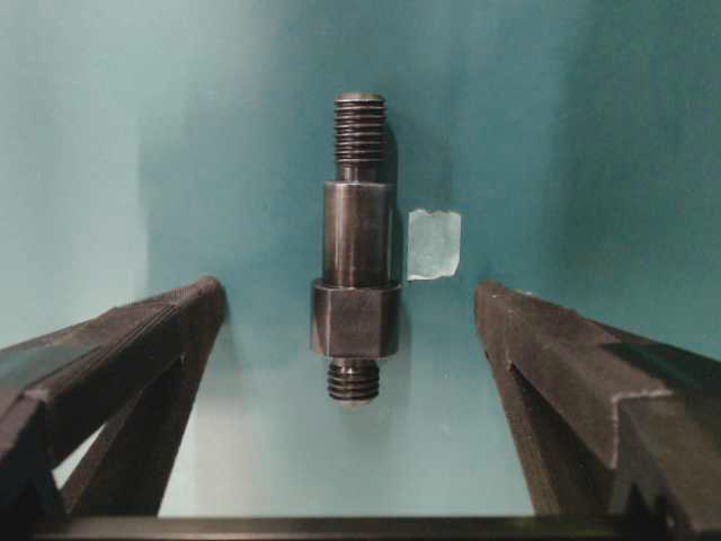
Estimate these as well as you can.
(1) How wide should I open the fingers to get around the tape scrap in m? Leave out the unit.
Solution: 0.012
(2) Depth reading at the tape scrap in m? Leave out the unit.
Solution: 0.164
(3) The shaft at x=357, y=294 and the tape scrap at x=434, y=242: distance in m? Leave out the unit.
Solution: 0.025
